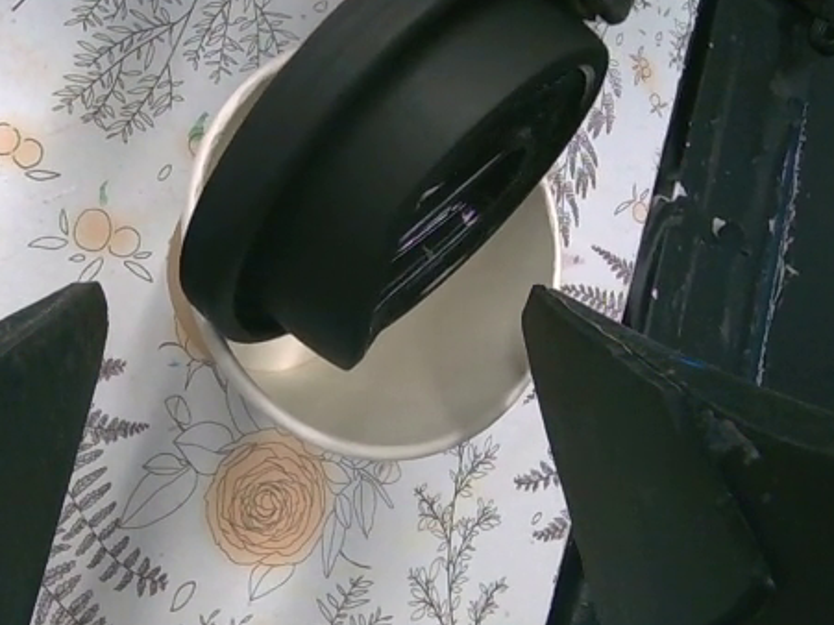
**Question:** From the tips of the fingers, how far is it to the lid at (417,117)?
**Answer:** 66 millimetres

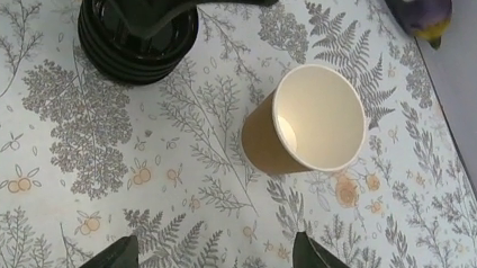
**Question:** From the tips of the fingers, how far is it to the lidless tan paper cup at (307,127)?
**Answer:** 298 millimetres

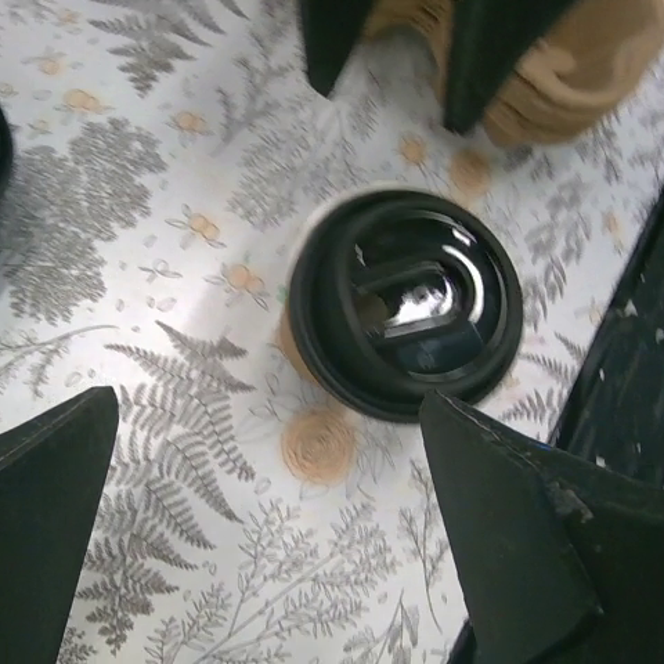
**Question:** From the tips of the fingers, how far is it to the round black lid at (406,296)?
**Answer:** 69 millimetres

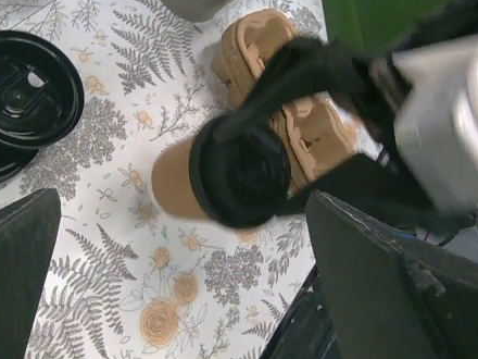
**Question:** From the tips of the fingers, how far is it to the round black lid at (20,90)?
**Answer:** 203 millimetres

